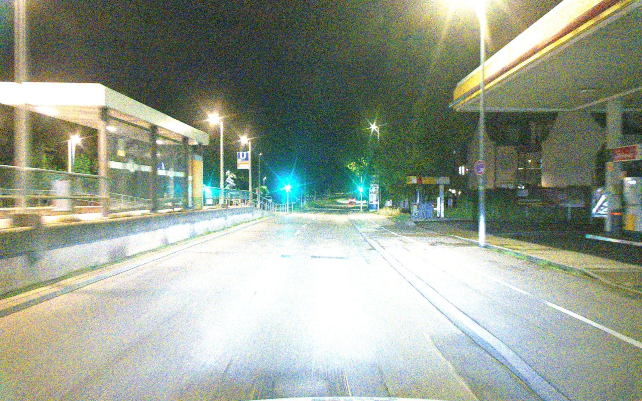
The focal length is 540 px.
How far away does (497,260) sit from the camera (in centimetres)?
1247

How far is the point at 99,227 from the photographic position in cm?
1087

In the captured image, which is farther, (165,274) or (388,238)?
(388,238)

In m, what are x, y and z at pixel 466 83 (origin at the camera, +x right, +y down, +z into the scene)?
(5.37, -4.14, 20.64)

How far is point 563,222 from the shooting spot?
99.0 feet

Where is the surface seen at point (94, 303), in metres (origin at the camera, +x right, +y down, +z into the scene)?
(-3.46, 1.51, 8.05)

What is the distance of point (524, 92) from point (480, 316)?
46.5 ft

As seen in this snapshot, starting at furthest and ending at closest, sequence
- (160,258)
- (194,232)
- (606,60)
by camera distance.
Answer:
(194,232)
(606,60)
(160,258)

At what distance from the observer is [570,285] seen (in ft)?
29.2

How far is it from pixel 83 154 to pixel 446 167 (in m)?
34.2

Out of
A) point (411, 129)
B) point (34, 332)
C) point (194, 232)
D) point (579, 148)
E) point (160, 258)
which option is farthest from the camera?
point (579, 148)

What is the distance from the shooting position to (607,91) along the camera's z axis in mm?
18592

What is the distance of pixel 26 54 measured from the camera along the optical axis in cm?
852

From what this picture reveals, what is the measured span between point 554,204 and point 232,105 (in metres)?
50.8

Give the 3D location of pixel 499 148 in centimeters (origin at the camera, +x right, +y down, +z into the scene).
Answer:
(1791, -486, 5595)

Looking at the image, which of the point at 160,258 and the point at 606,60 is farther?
the point at 606,60

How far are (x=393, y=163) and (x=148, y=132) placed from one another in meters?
22.9

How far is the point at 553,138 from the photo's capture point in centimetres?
4130

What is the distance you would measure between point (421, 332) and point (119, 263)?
7834 mm

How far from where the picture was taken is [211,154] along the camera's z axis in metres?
70.2

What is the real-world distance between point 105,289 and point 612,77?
49.7 ft

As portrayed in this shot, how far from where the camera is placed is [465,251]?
14.7m

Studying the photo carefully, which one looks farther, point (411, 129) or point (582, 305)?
point (411, 129)
